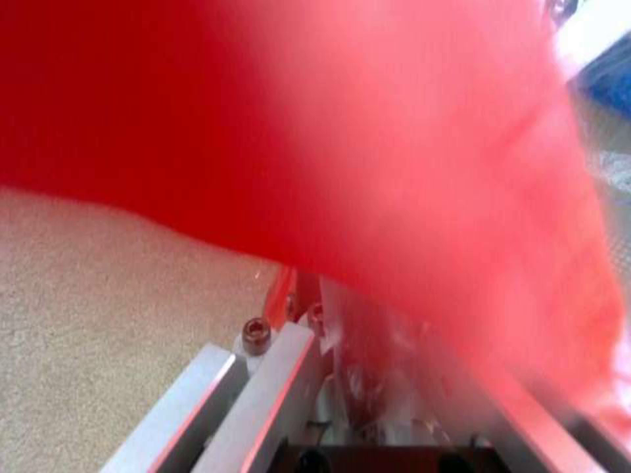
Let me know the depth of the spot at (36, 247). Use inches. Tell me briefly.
14.3 inches from the camera.
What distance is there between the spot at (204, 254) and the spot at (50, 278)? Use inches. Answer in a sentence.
It comes to 6.6 inches.
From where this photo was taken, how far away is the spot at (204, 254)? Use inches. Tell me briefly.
17.2 inches, roughly.
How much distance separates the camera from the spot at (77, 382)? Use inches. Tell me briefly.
13.0 inches from the camera.
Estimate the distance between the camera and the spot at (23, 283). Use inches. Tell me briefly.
13.6 inches from the camera.
